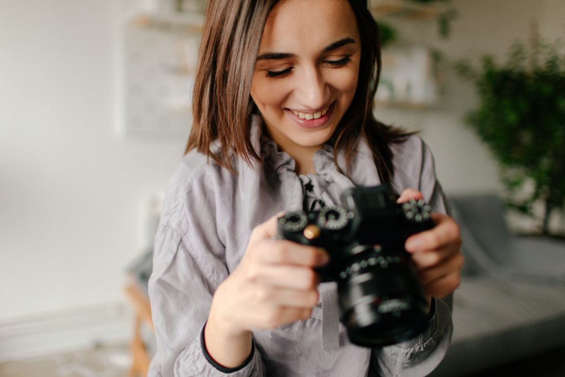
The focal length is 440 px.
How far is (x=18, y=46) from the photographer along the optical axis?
1628 mm

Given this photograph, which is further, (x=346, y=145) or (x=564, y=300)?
(x=564, y=300)

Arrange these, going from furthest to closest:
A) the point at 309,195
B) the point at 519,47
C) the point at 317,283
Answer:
1. the point at 519,47
2. the point at 309,195
3. the point at 317,283

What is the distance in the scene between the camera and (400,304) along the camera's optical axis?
1.22ft

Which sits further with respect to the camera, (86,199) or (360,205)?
(86,199)

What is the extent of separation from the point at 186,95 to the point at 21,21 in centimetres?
66

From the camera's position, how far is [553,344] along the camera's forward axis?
1.67 meters

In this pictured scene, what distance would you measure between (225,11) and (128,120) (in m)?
1.48

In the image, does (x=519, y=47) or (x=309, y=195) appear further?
(x=519, y=47)

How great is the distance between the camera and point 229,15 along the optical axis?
531 mm

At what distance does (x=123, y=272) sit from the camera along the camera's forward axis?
1.96m

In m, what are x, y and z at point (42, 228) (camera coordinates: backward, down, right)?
(-1.75, 0.16, -0.95)

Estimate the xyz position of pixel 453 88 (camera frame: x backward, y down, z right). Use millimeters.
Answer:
(-2682, -603, 1031)

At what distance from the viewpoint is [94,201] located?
188cm

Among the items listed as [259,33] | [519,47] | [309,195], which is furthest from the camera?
[519,47]

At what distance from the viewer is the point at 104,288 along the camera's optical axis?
6.32 ft

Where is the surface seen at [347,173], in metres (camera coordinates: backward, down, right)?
(-0.63, -0.02, 0.09)

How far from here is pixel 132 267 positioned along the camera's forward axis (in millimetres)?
1692

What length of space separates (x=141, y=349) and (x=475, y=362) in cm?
112

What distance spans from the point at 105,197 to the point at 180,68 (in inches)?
26.0

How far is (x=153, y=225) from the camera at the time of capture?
1816 millimetres

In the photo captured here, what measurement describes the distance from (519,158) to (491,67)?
500 mm

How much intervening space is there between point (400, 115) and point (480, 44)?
2.15ft
